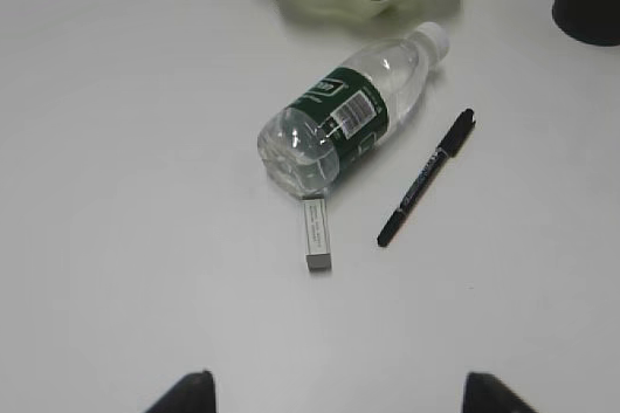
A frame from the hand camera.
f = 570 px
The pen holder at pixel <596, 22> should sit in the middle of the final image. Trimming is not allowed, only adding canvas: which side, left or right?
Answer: Right.
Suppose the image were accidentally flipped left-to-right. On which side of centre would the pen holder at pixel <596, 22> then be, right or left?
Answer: Left.
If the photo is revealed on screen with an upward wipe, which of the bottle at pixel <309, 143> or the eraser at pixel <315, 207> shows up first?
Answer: The eraser.
